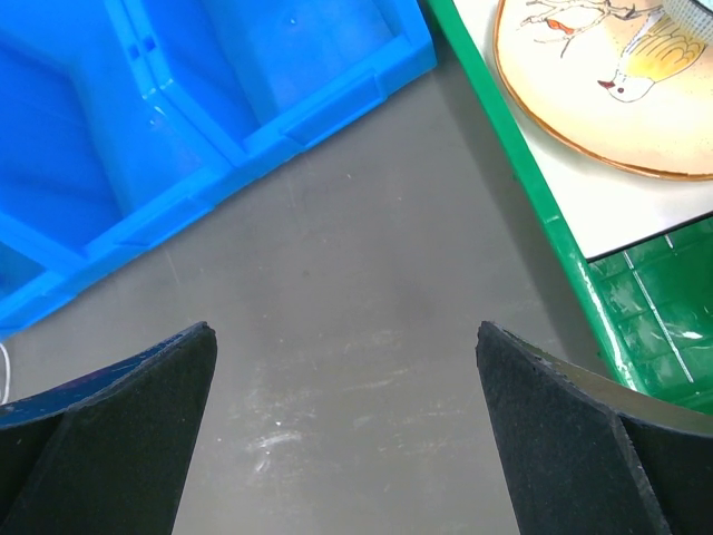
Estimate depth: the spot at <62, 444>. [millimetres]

70 mm

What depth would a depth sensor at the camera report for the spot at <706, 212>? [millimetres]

246 mm

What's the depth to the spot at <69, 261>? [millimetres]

324 mm

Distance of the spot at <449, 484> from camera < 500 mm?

yes

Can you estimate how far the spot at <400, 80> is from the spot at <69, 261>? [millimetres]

275 mm

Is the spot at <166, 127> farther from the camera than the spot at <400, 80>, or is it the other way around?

the spot at <166, 127>

